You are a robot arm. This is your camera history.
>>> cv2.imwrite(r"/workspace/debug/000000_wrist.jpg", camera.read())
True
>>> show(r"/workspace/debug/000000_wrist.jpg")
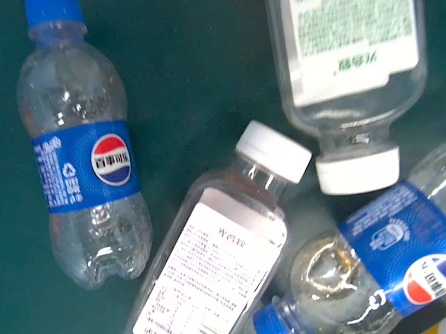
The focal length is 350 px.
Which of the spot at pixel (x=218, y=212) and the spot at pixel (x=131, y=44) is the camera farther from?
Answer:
the spot at pixel (x=131, y=44)
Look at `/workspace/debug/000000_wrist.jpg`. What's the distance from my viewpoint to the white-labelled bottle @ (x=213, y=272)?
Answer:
approximately 20cm
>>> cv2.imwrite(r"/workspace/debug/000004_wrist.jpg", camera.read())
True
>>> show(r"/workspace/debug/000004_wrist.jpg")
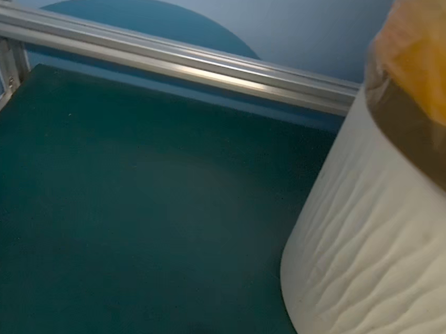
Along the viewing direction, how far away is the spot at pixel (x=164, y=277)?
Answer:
approximately 34cm
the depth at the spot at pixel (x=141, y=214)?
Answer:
approximately 38cm
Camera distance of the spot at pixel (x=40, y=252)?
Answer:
approximately 33cm
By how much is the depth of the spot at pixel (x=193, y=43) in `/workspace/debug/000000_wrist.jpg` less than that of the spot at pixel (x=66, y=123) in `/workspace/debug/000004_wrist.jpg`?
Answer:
21cm
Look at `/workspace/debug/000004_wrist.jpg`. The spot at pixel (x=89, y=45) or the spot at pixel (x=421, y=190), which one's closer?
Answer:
the spot at pixel (x=421, y=190)
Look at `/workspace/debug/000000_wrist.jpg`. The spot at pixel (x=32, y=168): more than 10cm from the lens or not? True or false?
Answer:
true
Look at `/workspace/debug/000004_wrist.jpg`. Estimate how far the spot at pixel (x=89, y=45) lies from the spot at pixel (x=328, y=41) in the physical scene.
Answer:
approximately 29cm
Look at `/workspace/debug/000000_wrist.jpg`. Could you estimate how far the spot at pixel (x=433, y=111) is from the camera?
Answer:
approximately 23cm
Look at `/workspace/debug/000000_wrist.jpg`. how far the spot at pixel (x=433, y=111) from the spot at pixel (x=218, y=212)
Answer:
approximately 14cm
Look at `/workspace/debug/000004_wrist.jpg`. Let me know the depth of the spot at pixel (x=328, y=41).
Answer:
approximately 46cm
